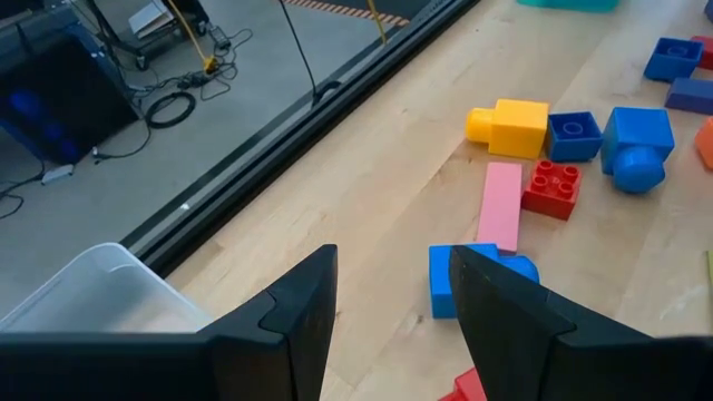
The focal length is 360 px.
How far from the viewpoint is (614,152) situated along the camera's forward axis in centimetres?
24.5

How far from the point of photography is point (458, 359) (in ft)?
0.645

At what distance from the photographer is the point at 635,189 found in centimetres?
23.7

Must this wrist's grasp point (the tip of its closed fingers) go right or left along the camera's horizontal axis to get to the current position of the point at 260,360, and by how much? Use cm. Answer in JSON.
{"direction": "left", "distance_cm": 2.4}

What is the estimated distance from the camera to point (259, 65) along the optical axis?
221.3 centimetres

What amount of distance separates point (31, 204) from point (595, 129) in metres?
2.265

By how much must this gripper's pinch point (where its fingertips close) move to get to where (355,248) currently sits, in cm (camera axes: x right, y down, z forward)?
(-1.3, 1.2, 14.3)

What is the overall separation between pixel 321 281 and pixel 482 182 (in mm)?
220

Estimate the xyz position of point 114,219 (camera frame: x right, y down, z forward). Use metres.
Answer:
(-1.056, 0.068, 1.539)

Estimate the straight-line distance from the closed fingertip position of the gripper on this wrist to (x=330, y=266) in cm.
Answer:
2.6

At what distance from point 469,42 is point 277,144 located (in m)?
0.250

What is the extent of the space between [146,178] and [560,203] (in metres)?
1.839

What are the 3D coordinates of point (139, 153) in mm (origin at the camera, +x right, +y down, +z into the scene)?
(-1117, -260, 1821)

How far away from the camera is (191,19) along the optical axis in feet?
8.593

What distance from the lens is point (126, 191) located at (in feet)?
5.418

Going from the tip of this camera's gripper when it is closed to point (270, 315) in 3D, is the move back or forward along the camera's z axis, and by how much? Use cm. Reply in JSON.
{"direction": "back", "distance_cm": 4.5}

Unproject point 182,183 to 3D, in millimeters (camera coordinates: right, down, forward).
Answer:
(-798, -95, 1618)

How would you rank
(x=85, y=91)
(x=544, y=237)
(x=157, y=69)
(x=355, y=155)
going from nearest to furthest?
(x=544, y=237) < (x=355, y=155) < (x=85, y=91) < (x=157, y=69)

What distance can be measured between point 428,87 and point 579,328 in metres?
0.334

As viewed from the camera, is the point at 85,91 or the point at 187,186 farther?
the point at 85,91

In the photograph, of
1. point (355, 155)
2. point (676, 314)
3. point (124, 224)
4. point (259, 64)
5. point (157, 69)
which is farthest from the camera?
point (157, 69)

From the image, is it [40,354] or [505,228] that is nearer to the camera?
[40,354]

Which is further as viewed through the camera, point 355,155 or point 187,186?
point 187,186

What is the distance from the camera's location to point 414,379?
194mm

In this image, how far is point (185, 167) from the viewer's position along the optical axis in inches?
66.34

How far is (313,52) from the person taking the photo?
2.206m
